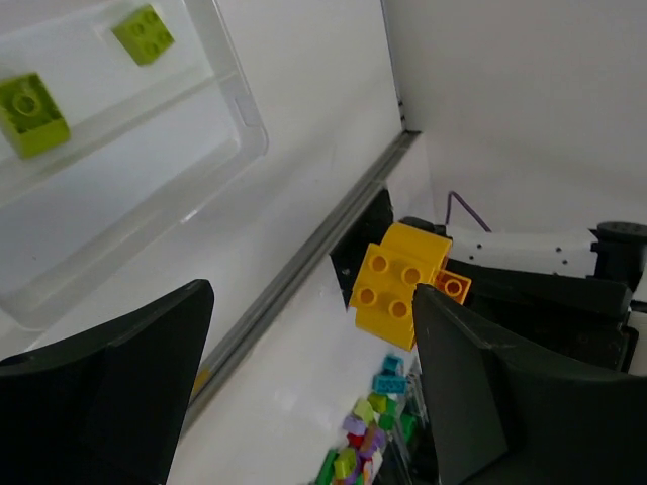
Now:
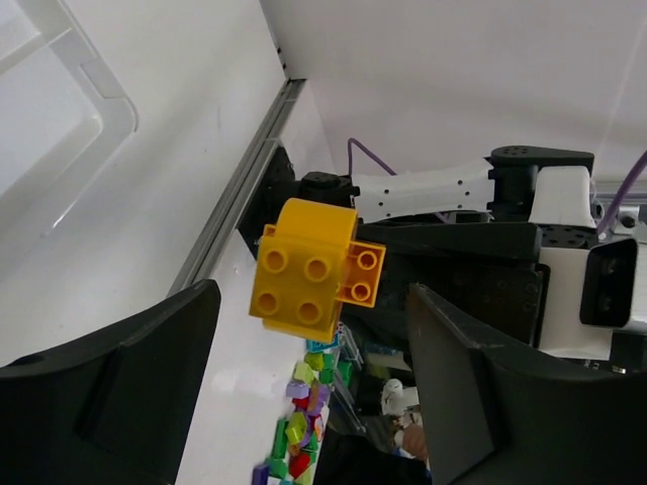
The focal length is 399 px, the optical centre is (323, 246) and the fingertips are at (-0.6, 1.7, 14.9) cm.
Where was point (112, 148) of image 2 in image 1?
[243, 165]
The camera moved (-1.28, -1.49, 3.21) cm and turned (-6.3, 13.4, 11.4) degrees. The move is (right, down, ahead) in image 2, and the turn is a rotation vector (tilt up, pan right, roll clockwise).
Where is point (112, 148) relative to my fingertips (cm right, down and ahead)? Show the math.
Same point in image 1: (243, 165)
Lens distortion: small
Corrected for the turn = (243, 165) rotated by (6.3, -13.4, -11.4) degrees = (114, 139)
Parallax in y = 139 - 148 = -9 px, too small to triangulate
Depth by eye ≈ 31.8 cm
Right of the camera ≈ -17.0 cm
Down from the camera ≈ -7.9 cm
Offset = (right, down, depth) - fingertips = (-17.0, -7.9, 31.8) - (-0.6, 1.7, 14.9) = (-16.4, -9.6, 16.9) cm
Would closing now pinch that exact spot? no
